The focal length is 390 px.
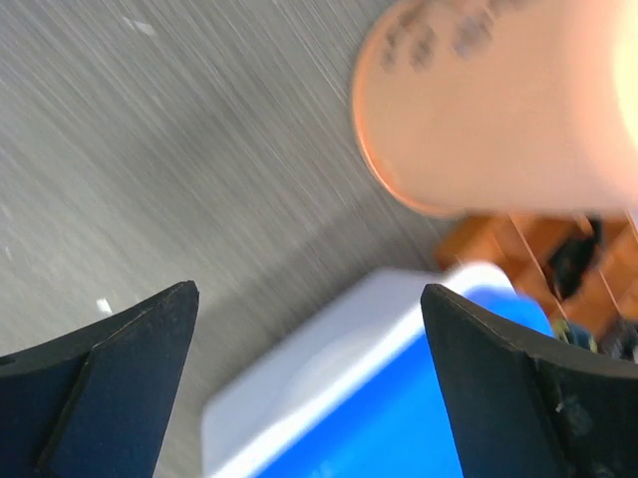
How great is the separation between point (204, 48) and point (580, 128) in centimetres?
29.7

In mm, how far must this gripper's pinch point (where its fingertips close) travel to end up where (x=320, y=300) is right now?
272

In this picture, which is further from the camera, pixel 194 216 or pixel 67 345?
pixel 194 216

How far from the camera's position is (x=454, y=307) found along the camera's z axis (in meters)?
0.116

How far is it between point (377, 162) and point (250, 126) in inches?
5.40

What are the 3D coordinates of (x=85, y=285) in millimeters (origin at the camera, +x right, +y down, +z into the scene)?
(-194, 35, 330)

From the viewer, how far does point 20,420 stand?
6.1cm

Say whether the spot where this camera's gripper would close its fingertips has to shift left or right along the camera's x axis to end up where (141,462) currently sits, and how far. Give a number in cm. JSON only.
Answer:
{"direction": "left", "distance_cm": 4.3}

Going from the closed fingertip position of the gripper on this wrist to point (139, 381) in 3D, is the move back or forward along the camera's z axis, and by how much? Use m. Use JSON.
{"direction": "back", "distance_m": 0.048}

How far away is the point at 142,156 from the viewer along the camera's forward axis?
0.334 metres

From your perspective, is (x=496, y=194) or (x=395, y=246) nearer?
(x=496, y=194)

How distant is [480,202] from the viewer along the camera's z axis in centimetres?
35.9

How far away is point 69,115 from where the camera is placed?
309 millimetres

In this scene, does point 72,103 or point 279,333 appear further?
point 279,333

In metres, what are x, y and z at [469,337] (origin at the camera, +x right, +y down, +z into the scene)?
(0.042, 0.025, 0.105)

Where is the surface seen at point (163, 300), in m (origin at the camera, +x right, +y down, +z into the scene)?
(-0.046, 0.017, 0.119)

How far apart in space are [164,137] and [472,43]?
257mm

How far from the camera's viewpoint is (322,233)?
40.9cm

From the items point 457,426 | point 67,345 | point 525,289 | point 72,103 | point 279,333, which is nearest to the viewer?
point 67,345

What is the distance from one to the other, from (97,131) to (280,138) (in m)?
0.158

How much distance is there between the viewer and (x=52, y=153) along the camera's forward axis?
309mm

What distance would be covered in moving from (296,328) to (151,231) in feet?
0.570

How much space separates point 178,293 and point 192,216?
0.781ft

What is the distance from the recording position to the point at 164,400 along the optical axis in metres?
0.118

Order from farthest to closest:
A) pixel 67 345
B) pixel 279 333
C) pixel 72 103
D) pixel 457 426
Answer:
pixel 279 333, pixel 72 103, pixel 457 426, pixel 67 345

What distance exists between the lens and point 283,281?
399 mm

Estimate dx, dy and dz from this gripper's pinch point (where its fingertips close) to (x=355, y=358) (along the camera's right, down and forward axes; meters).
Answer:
(0.035, 0.074, 0.162)
